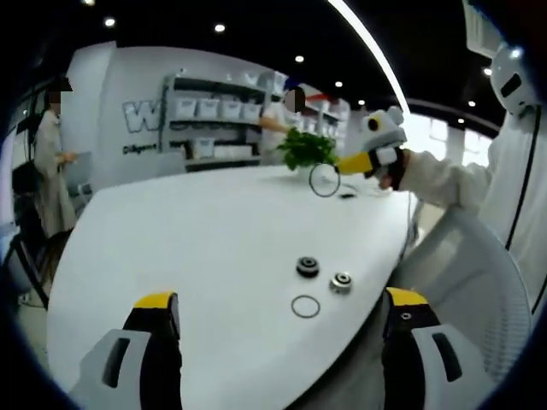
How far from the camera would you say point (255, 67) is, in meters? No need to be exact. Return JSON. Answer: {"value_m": 2.54}
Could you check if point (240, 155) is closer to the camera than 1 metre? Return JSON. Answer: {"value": false}
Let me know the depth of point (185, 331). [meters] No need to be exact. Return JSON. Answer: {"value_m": 0.17}
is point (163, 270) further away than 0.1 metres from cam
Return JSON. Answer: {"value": true}
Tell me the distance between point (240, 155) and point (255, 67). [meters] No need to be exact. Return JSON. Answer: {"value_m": 1.75}
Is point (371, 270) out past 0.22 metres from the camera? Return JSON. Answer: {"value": true}
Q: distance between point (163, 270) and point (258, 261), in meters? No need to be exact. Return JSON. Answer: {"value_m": 0.19}
